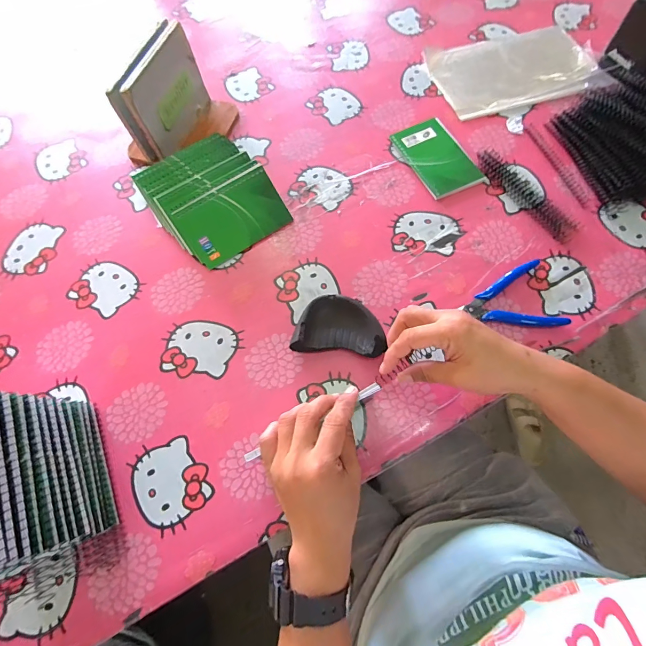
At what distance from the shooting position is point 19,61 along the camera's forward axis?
2.169 feet

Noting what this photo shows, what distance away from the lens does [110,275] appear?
0.464 m

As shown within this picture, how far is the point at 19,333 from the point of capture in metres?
0.436

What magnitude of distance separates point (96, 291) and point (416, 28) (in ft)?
2.262

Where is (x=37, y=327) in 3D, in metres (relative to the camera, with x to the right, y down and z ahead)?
(-0.352, 0.006, 0.437)

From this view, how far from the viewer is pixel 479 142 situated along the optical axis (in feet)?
1.708

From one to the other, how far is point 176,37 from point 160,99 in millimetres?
87

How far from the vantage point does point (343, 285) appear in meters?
0.445

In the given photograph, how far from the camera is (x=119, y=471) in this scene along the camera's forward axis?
0.373 metres

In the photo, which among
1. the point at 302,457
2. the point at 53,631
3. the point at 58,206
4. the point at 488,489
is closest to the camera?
the point at 302,457

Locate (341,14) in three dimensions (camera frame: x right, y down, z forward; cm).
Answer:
(3.5, -56.9, 65.2)

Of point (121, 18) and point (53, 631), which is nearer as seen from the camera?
point (53, 631)

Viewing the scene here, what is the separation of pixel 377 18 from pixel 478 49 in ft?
0.631

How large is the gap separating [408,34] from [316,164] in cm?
33.7

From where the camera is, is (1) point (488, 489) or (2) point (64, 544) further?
(1) point (488, 489)

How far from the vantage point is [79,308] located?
0.447 m

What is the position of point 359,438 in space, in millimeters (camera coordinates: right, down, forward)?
(38, 123, 376)

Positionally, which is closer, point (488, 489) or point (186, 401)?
point (186, 401)

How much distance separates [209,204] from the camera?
44.7 centimetres

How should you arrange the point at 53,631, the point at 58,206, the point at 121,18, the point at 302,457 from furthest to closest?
the point at 121,18 → the point at 58,206 → the point at 53,631 → the point at 302,457

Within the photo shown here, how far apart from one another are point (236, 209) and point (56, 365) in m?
0.285

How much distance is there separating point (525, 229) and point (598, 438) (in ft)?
0.900

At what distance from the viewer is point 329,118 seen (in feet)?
1.817
